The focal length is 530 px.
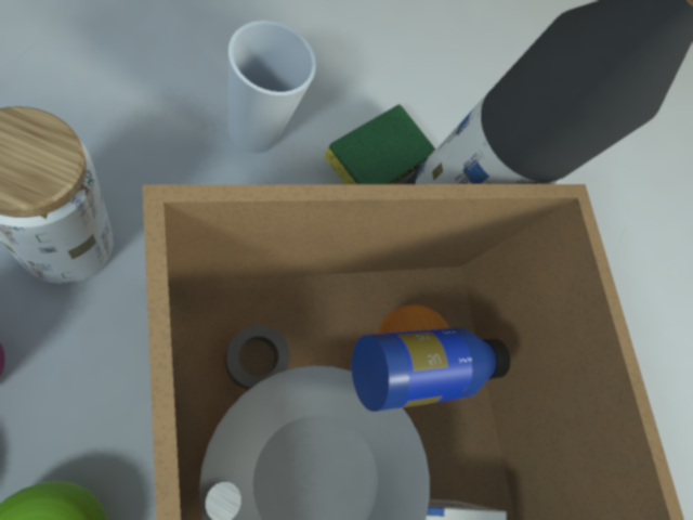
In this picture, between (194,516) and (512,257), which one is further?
(512,257)

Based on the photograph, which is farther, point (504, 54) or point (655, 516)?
point (504, 54)

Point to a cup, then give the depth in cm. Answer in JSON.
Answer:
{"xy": [271, 69], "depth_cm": 46.0}

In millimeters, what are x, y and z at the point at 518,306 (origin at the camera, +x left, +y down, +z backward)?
(-145, 39, -444)

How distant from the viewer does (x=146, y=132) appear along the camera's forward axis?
0.472m

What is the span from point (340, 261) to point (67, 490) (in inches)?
9.85

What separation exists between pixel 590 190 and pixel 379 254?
1.056ft

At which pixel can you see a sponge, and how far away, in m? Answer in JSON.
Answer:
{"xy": [380, 150], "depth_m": 0.513}

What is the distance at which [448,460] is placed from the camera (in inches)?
18.11

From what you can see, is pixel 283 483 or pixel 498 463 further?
pixel 498 463

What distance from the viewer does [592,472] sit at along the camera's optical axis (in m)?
0.374

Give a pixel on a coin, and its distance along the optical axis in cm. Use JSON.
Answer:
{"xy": [222, 502], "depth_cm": 34.6}

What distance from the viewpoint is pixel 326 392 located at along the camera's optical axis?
0.380 m

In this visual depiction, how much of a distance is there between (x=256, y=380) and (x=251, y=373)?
0.068 ft

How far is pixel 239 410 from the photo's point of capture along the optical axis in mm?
366

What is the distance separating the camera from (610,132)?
325mm

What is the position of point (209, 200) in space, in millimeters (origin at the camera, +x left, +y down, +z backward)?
(76, -33, -291)

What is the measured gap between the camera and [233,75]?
0.401m

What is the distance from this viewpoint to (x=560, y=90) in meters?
0.317

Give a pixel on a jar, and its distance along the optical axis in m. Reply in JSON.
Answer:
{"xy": [50, 198], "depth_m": 0.289}

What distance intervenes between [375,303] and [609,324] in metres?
0.199
